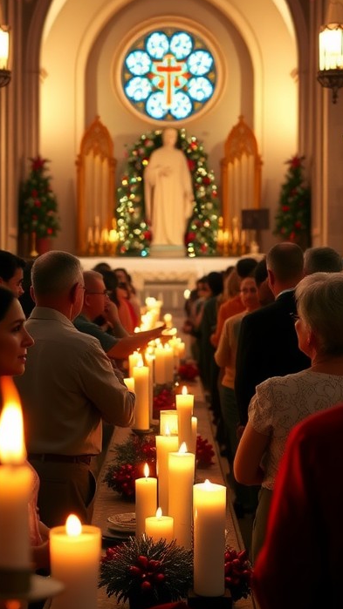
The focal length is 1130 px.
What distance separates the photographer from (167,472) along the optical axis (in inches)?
134

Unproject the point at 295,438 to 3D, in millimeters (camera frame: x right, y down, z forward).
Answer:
(208, 226, 1906)

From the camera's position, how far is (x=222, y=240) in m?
21.0

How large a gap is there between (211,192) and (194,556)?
63.0 feet

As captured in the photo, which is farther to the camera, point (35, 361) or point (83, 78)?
point (83, 78)

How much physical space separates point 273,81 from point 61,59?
414cm

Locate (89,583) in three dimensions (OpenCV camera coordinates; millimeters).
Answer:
(-109, 370, 1501)

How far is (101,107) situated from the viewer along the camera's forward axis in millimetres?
22526

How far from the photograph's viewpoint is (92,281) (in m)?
6.15

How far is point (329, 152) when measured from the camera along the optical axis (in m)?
16.5

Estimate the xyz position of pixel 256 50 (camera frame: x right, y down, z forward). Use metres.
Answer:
(1.65, -4.94, 21.99)

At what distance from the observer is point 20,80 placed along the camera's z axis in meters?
18.3

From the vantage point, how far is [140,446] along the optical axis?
15.8ft

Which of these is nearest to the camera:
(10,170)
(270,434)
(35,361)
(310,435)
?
(310,435)

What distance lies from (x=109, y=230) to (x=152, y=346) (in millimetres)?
12835

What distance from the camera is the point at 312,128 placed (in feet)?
59.8

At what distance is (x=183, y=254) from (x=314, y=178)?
406 cm

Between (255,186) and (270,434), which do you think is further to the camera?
(255,186)

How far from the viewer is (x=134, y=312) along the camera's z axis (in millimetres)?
11866

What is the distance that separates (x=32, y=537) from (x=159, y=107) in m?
20.6

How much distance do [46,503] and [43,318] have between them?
0.71 m

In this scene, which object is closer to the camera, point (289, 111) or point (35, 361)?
point (35, 361)

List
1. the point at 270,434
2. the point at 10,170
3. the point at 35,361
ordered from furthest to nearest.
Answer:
the point at 10,170
the point at 35,361
the point at 270,434
